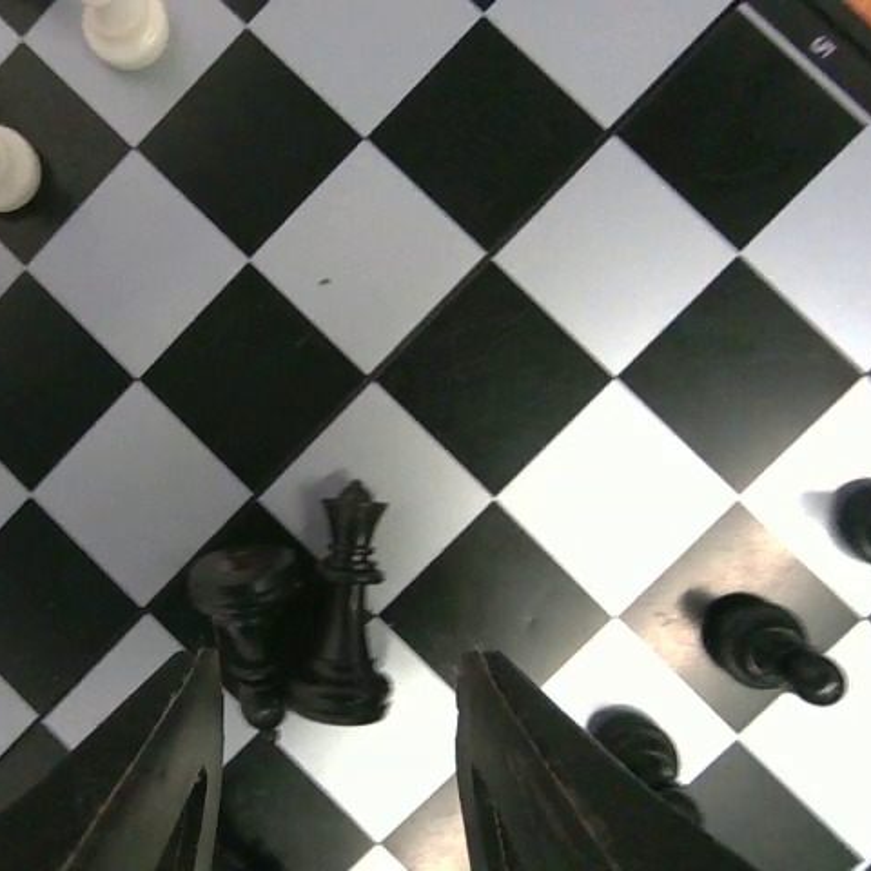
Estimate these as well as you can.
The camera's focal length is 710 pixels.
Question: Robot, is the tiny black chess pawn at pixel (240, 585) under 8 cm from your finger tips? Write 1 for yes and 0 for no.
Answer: 1

